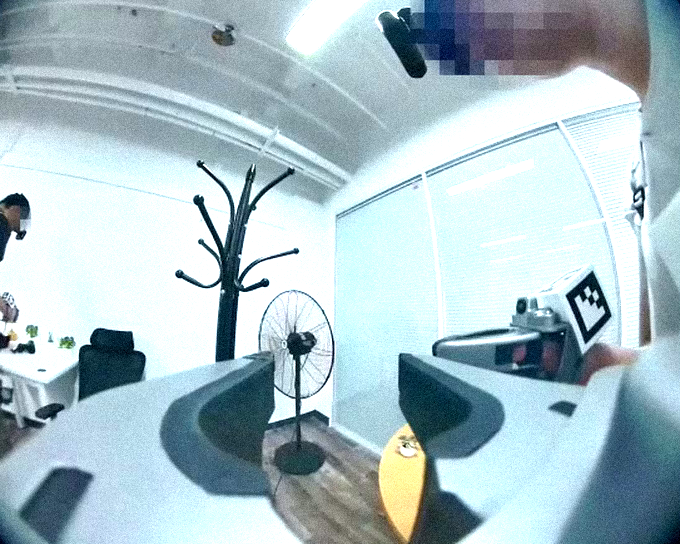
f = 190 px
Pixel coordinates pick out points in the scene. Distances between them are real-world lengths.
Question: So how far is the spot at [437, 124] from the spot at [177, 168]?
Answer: 8.0 ft.

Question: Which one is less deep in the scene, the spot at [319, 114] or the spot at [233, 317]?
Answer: The spot at [233, 317].

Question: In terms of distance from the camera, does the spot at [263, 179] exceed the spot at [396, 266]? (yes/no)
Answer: Yes.

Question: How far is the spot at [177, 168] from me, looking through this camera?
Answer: 4.2 ft.

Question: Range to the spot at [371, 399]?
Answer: 4.8 ft.

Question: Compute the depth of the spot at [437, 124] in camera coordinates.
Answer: 4.3 ft.

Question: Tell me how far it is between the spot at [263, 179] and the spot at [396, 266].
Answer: 5.6 ft.

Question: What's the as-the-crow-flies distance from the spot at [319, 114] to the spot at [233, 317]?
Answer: 8.2 ft.

